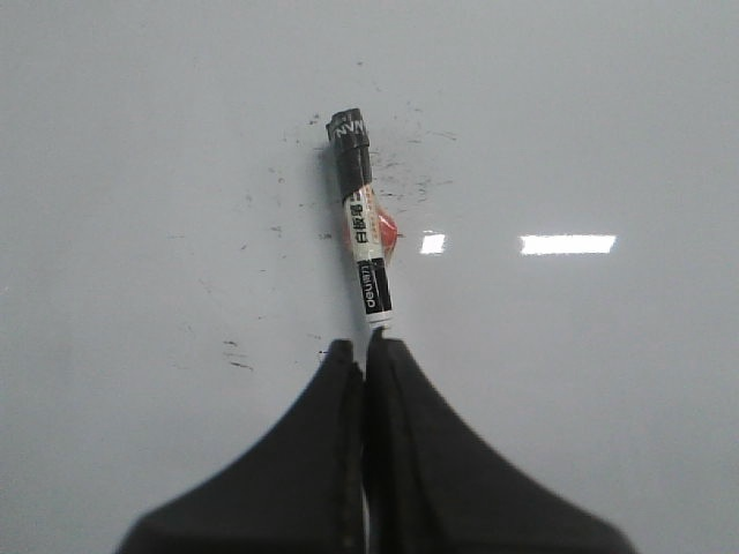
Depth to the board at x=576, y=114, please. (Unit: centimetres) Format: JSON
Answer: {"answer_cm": 32.0}
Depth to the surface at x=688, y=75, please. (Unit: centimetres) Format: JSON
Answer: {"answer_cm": 32.1}
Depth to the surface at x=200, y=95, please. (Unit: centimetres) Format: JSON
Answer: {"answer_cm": 32.8}
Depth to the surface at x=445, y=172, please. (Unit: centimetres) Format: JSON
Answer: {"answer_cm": 32.0}
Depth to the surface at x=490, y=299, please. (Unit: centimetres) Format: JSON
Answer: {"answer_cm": 31.6}
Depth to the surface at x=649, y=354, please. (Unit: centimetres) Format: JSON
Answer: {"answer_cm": 31.3}
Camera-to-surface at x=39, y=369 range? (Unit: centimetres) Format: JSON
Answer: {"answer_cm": 32.1}
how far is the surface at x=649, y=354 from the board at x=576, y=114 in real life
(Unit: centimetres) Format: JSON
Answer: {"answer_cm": 13.9}
